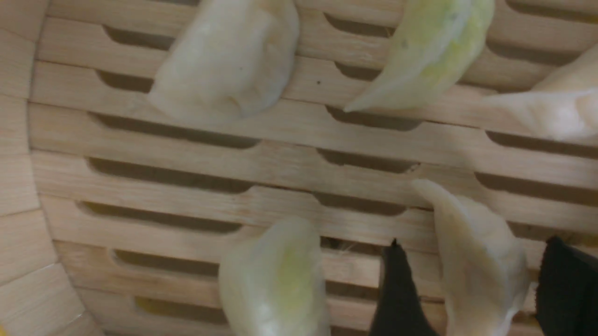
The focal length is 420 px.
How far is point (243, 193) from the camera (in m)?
0.13
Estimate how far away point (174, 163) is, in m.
0.13
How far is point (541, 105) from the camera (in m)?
0.11
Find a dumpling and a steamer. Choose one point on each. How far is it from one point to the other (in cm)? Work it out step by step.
Dumpling: at (223, 75), depth ≈ 11.8 cm
Steamer: at (136, 192), depth ≈ 13.5 cm
Offset in the image plane ≈ 4.5 cm
Depth offset = 13.5 - 11.8 = 1.7 cm
Total distance = sqrt(offset in the image plane^2 + depth offset^2) = sqrt(4.5^2 + 1.7^2) = 4.8 cm
